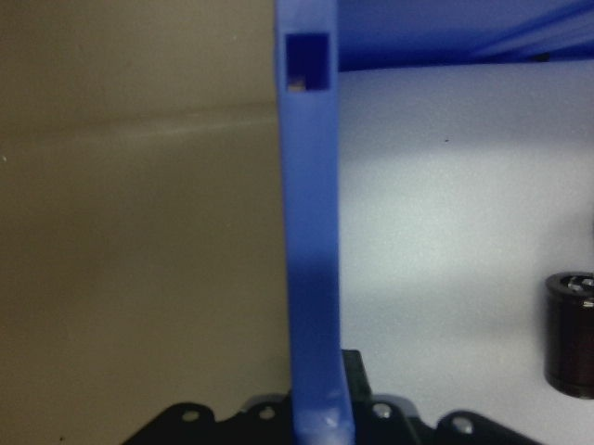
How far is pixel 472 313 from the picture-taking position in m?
0.248

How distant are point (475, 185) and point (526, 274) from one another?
61 millimetres

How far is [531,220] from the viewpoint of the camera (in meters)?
0.237

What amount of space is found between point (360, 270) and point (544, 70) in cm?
14.0

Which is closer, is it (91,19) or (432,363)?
(91,19)

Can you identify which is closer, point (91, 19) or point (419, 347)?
point (91, 19)

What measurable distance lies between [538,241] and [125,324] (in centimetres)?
24.7

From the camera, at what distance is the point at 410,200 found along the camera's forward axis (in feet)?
0.767

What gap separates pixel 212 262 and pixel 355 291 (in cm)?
8.5

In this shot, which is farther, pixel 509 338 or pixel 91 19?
pixel 509 338

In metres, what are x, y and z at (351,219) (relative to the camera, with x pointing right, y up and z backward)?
(0.028, 0.001, -0.235)

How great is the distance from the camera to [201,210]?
0.245 metres

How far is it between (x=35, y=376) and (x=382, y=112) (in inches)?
10.31

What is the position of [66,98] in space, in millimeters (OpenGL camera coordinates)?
(-126, 67, -231)

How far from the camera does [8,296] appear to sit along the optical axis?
0.252m

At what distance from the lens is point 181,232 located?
0.247 meters

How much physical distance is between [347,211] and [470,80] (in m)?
0.092

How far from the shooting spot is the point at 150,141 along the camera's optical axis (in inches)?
9.33

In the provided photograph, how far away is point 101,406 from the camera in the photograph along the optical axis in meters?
0.274

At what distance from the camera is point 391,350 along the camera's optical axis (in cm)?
25.1

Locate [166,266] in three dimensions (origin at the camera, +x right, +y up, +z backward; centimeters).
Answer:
(-7.9, -2.6, -25.2)
